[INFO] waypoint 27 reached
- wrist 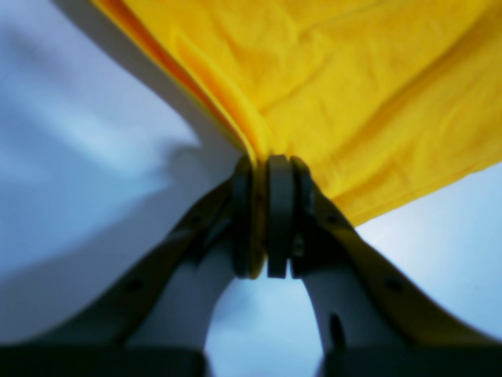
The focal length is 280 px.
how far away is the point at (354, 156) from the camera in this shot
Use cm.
Approximately 12.2 centimeters.
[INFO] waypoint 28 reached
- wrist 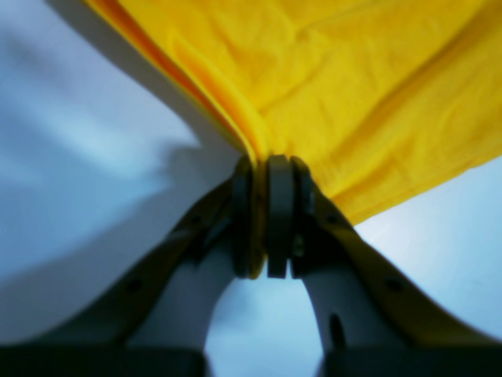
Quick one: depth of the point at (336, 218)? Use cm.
Approximately 8.7 centimeters.
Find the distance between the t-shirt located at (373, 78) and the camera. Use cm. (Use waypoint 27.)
Approximately 12.1 centimeters.
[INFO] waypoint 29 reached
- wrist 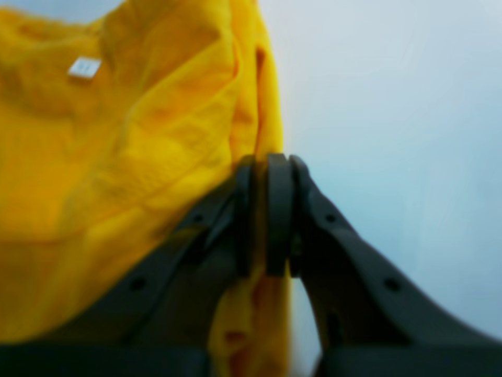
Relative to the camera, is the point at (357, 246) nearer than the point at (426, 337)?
Nope.
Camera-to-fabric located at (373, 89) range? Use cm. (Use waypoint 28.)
Approximately 12.2 centimeters.
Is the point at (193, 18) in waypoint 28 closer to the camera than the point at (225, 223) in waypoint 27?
Nope.
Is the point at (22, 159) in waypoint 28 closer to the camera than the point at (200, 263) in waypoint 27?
Nope.
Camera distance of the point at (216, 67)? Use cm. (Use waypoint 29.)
Approximately 12.9 centimeters.
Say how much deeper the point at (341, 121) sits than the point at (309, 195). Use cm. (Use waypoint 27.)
Approximately 2.9 centimeters.
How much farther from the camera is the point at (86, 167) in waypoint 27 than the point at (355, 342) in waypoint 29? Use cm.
5.9 centimeters.
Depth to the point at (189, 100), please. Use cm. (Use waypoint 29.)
Approximately 12.8 centimeters.
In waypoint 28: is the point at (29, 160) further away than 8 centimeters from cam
Yep.
